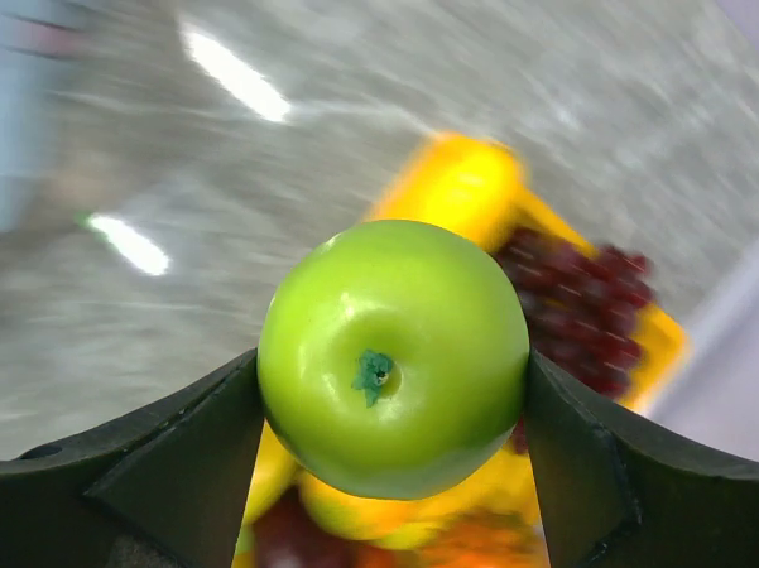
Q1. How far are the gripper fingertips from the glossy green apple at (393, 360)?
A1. 3.2 cm.

